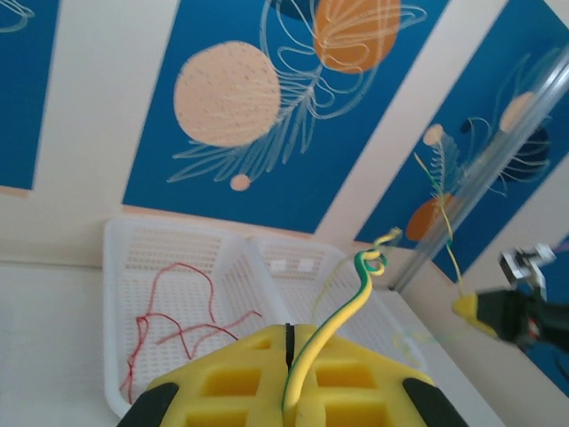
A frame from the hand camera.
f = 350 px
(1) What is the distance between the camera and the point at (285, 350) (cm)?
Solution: 7.5cm
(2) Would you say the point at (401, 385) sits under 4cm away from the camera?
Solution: No
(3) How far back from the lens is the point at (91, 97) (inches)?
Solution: 18.8in
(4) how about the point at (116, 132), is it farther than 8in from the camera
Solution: Yes
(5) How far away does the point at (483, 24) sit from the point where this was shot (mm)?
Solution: 654mm
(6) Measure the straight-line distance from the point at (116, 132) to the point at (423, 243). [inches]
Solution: 32.9in
